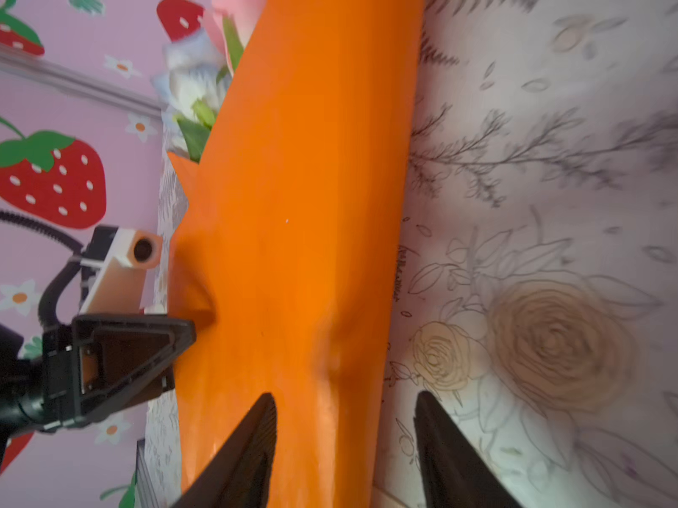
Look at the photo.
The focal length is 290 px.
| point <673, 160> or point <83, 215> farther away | point <83, 215> |
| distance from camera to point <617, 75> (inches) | 3 |
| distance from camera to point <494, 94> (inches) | 4 |
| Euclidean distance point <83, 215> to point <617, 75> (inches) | 32 |
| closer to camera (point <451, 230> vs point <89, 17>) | point <451, 230> |
